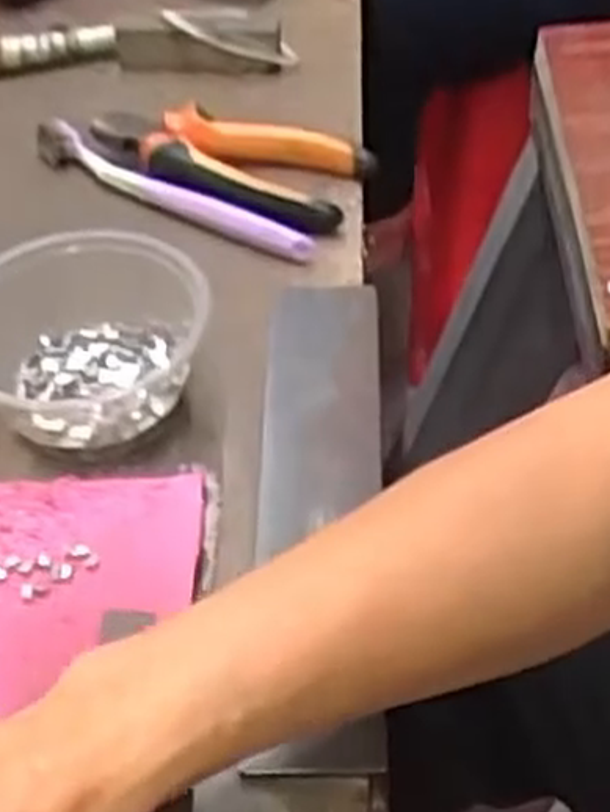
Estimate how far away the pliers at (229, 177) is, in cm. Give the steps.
Edges: (91, 121), (342, 228)
Real span parallel to the image plane ≈ 14.2 cm
Span in the image = √((342 − 91)² + (228 − 121)²) = 273 px
Focal length ≈ 1170 px
Depth = focal length × real span ÷ span in the image = 1170 × 14.2 ÷ 273 = 60.9 cm
